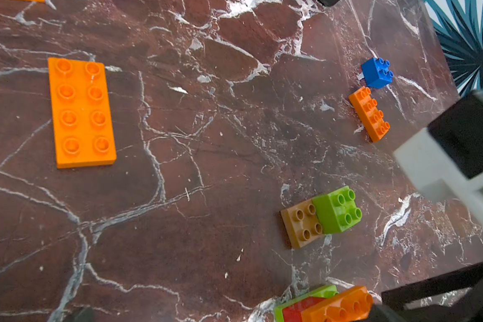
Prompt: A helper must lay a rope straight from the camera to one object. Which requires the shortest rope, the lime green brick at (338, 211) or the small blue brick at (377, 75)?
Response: the lime green brick

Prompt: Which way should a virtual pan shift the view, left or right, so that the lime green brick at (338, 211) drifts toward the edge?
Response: left

